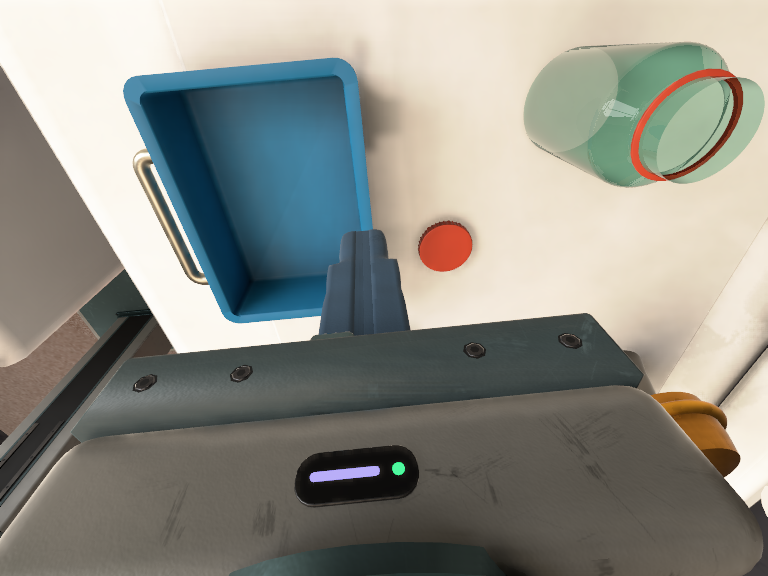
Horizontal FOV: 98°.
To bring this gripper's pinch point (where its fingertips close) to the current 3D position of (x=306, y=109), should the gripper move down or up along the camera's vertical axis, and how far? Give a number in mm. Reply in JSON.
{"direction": "up", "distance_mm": 118}

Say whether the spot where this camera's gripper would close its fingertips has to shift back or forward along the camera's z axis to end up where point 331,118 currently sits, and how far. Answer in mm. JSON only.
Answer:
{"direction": "forward", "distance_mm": 99}

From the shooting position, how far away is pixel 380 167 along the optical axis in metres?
0.29

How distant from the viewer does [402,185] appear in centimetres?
30.4

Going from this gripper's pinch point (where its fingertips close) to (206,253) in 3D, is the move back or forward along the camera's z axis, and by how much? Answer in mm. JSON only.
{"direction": "forward", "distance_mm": 98}

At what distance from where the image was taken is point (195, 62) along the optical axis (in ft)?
0.80

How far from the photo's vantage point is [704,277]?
15.15 inches

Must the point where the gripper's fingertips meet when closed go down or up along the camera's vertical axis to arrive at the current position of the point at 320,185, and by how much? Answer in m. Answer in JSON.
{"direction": "up", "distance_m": 0.070}

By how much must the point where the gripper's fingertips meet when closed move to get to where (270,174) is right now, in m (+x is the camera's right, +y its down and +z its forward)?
(-0.087, -0.077, 0.121)

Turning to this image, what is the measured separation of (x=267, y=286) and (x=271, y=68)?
19.4 cm

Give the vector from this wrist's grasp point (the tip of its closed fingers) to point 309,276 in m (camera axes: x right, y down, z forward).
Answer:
(-0.067, 0.007, 0.178)

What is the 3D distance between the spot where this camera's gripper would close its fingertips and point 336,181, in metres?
0.15

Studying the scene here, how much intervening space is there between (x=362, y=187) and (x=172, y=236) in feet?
0.49

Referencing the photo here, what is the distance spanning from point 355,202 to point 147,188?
0.15m

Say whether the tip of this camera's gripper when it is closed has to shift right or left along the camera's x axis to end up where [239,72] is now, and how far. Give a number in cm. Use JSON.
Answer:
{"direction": "left", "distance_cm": 7.5}

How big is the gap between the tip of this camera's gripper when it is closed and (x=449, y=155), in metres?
0.17

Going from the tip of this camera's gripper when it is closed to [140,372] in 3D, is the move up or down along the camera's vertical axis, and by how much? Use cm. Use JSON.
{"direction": "down", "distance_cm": 3.8}

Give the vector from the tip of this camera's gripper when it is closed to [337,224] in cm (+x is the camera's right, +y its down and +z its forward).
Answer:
(-3.4, -4.0, 15.0)

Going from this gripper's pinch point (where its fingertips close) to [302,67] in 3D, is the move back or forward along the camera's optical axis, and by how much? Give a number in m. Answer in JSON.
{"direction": "forward", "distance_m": 0.033}

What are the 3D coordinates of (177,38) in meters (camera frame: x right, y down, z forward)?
(-0.146, -0.176, 0.235)
